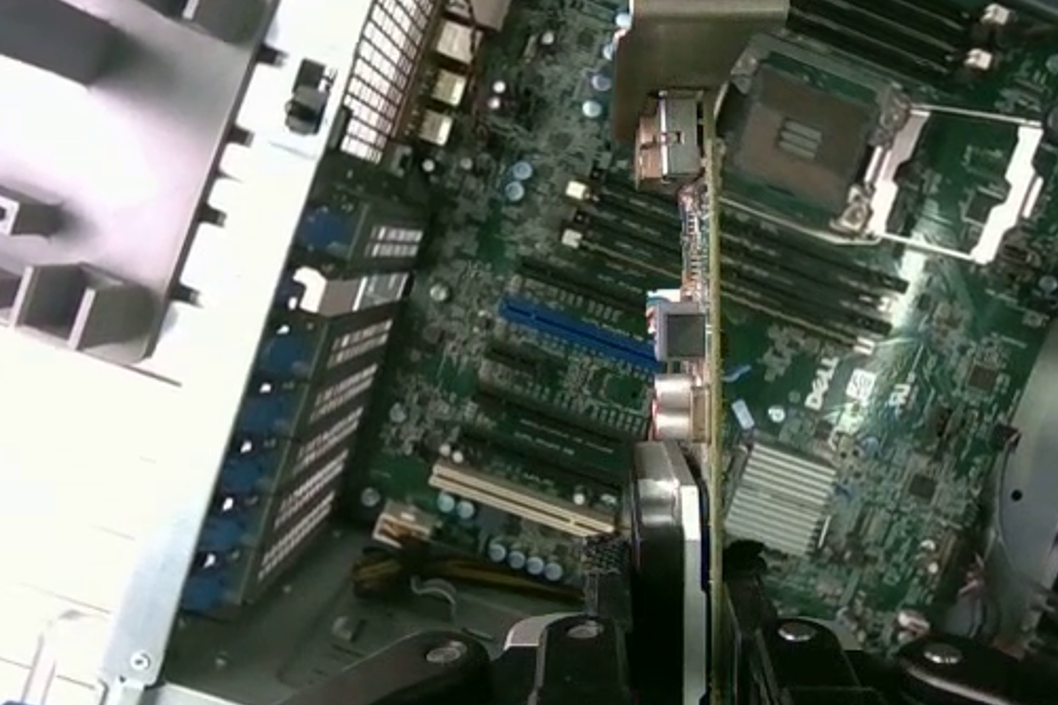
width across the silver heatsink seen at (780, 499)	4.5 cm
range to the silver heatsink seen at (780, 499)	38.6 cm
